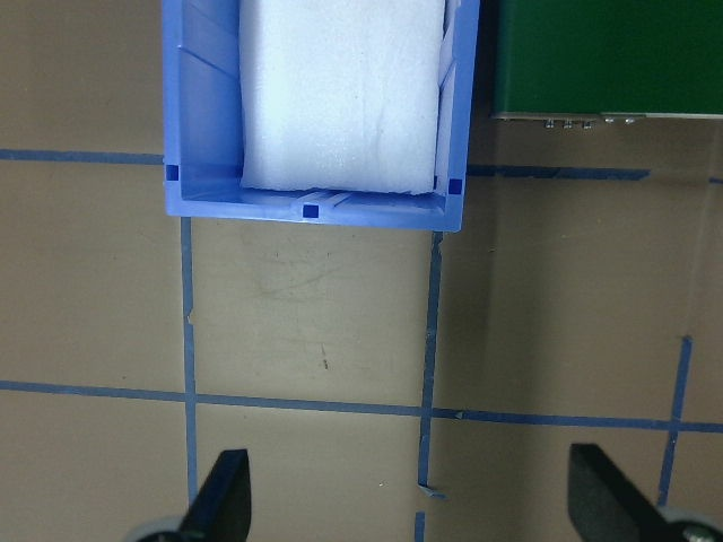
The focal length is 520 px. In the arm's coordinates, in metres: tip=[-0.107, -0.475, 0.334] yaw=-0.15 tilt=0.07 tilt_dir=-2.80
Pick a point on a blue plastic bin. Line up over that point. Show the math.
Blue plastic bin: pixel (201, 87)
Spot straight below the gripper: (401, 281)
Gap right in the image ≈ -0.140 m
Gap up in the image ≈ 0.160 m
Image right, in the arm's axes = (cos(yaw), sin(yaw)) = (cos(-0.15), sin(-0.15)) = (0.989, -0.149)
Image up, in the arm's axes = (-sin(yaw), cos(yaw)) = (0.149, 0.989)
Move = gap right × image right + gap up × image up = -0.140 × (0.989, -0.149) + 0.160 × (0.149, 0.989) = (-0.115, 0.179) m
Goal = tip + move = (-0.107, -0.475) + (-0.115, 0.179) = (-0.222, -0.296) m
Length of the move = √((-0.115)² + 0.179²) = 0.213 m
Lined up before moving (within 0.02 m)? 0.213 ≥ 0.02, so no
